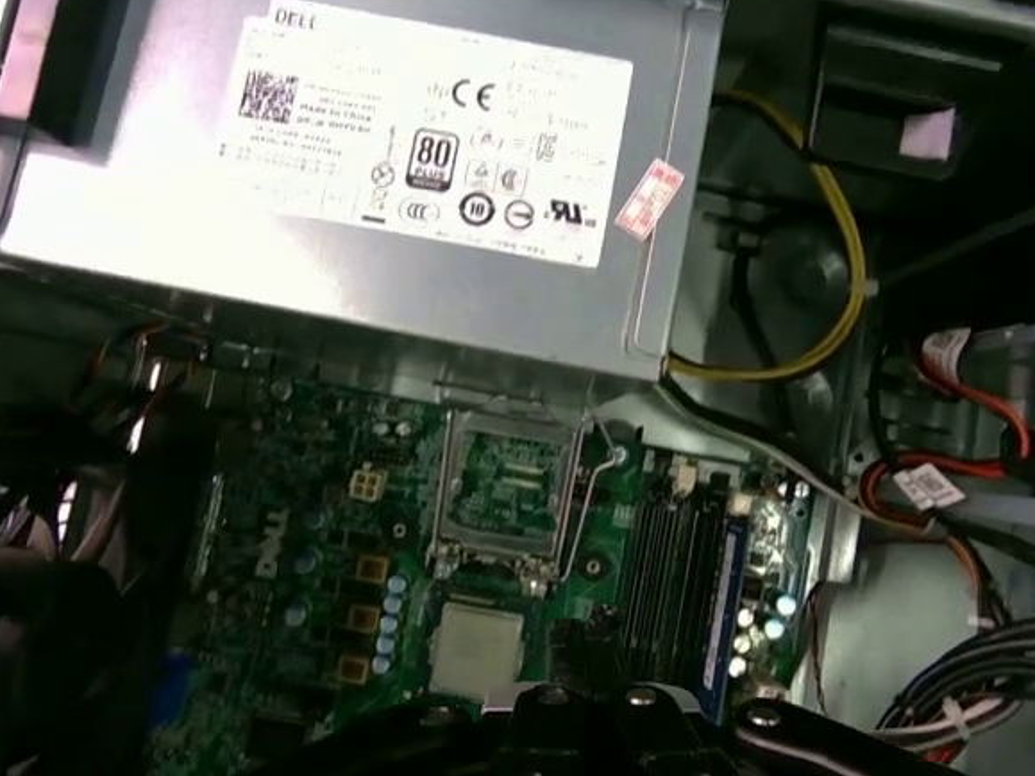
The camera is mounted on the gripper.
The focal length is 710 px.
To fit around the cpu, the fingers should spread 3.5 centimetres.
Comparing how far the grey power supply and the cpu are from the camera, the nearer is the grey power supply.
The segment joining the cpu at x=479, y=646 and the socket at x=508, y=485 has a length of 6.0 centimetres.
